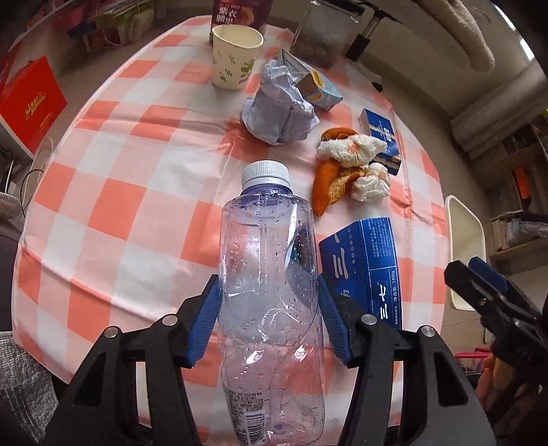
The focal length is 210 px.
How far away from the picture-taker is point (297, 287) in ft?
0.35

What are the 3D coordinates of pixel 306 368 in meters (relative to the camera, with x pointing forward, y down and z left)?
(0.091, 0.073, -0.019)

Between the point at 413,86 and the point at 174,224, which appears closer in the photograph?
the point at 174,224

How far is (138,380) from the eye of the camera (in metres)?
0.13

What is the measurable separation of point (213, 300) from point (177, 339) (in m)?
0.04

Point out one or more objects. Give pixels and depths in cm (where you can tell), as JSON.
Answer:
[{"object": "checked table", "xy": [113, 192], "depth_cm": 17.6}, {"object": "crumpled clear plastic bottle", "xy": [269, 274]}]

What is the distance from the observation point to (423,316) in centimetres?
22.1

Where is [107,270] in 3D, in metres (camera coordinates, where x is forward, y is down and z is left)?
(0.156, 0.041, 0.155)

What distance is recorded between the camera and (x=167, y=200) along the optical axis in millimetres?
188

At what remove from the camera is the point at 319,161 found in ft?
0.79

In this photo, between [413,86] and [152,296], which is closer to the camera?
[152,296]

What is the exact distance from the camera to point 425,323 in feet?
0.72

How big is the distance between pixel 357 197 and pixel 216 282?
0.575 feet

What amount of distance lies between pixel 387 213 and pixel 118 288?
1.050ft

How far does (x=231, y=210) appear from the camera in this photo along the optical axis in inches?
4.83

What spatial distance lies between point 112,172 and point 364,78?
50.3 cm

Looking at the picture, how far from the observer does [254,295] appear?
4.04 inches

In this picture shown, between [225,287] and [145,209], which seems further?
[145,209]
